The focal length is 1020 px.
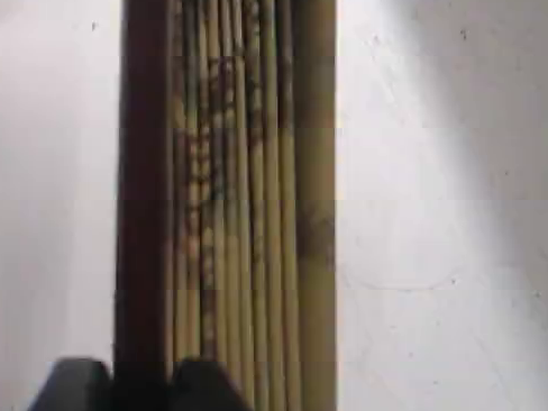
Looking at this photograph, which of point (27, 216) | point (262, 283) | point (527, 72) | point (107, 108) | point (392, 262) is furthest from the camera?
point (27, 216)

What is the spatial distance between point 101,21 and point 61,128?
7.6 centimetres

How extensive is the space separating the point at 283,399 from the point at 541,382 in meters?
0.10

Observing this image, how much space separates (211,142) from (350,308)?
159 millimetres

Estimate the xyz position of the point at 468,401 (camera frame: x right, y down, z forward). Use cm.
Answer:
(4.7, 4.8, 26.3)

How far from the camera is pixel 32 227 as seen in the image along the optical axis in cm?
57.9

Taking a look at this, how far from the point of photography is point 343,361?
30.9cm

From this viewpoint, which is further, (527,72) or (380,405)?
(380,405)

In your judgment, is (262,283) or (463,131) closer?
(262,283)

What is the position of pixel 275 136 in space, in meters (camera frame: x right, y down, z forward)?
(0.000, -0.011, 0.160)

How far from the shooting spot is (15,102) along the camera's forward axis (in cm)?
60.6

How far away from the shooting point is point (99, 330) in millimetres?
485

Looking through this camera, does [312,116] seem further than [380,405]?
No

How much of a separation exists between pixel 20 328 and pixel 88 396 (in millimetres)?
515

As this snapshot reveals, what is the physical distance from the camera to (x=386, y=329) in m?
0.29

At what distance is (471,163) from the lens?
261 mm

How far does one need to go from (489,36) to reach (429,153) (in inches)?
1.39

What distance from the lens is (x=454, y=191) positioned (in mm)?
266

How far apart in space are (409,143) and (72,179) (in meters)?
0.27

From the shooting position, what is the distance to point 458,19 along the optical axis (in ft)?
0.87

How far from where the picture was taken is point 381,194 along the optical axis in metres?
0.29

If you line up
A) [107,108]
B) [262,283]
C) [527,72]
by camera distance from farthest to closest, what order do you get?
1. [107,108]
2. [527,72]
3. [262,283]

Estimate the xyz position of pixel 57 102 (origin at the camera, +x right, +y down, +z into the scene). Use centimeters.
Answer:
(-11.6, -5.5, 53.8)
